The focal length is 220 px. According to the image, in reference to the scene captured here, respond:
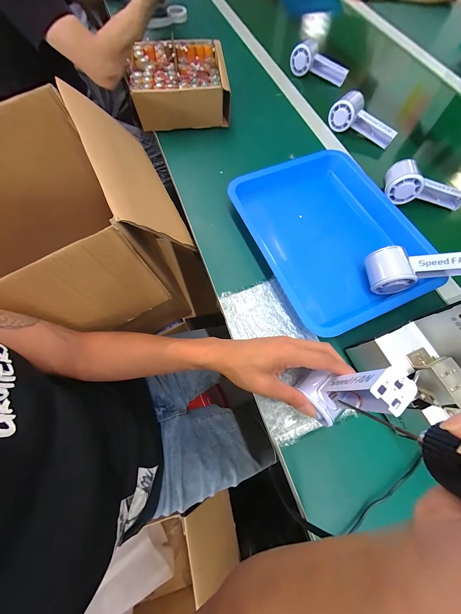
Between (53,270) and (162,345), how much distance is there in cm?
17.1

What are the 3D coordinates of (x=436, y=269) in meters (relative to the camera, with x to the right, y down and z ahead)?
(0.307, -0.056, 0.325)

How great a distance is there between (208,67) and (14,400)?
688 millimetres

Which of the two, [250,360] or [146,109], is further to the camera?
[146,109]

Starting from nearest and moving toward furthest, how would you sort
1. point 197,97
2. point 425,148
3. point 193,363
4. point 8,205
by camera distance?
point 193,363
point 197,97
point 8,205
point 425,148

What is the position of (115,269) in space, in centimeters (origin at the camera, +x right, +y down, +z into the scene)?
(-17.0, -5.5, 32.1)

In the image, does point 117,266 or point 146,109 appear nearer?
point 117,266

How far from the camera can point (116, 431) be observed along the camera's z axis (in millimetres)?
358

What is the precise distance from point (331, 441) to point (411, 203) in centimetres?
50.4

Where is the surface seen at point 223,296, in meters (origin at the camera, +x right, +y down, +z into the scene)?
(-0.012, -0.018, 0.360)

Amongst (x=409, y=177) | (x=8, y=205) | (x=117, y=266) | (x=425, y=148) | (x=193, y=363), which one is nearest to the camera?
(x=193, y=363)

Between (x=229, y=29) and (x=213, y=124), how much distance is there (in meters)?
0.256

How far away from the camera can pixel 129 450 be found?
363mm

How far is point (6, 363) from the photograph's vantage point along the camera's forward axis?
210 mm

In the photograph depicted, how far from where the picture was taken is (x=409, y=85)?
1.095 m

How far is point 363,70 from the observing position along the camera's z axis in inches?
45.42

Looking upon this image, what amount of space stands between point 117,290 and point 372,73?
172.3cm

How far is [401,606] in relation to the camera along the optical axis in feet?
0.293

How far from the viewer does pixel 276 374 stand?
10.32 inches

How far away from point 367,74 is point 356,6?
1.248ft

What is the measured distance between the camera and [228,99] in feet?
1.593

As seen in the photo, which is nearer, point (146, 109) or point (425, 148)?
point (146, 109)

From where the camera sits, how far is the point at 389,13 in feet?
2.973
